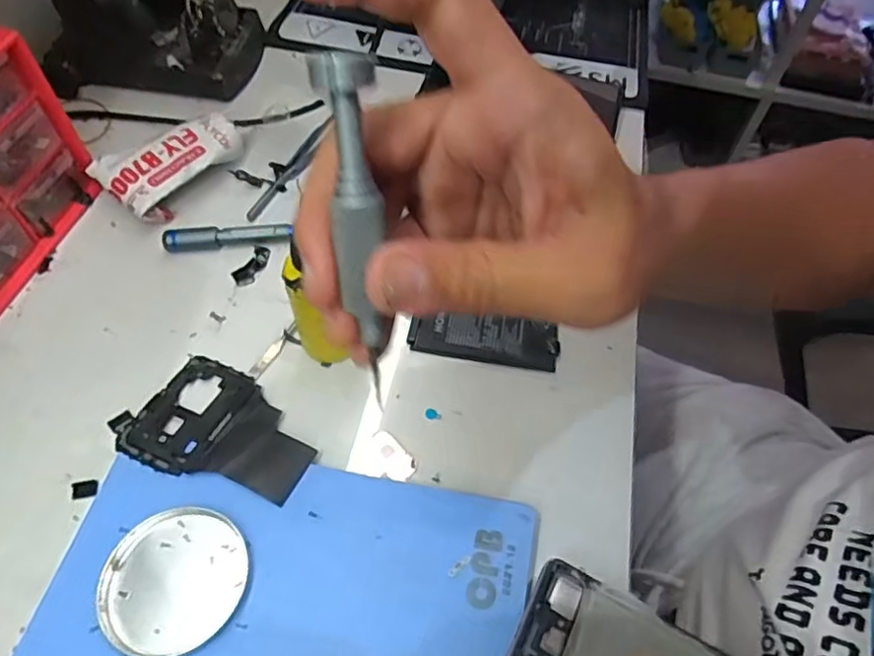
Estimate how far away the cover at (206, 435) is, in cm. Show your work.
Opposite edges: (114, 416), (290, 494)
Real size ≈ 10.6 cm
Size in the image = √((290 - 114)² + (494 - 416)²) = 193 px
Focal length ≈ 620 px
Distance from the camera = focal length · real size / size in the image = 620 · 10.6 / 193 = 34.1 cm
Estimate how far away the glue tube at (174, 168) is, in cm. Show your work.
Opposite edges: (103, 189), (239, 132)
Real size ≈ 10.3 cm
Size in the image = √((239 - 103)² + (189 - 132)²) = 147 px
Distance from the camera = focal length · real size / size in the image = 620 · 10.3 / 147 = 43.4 cm
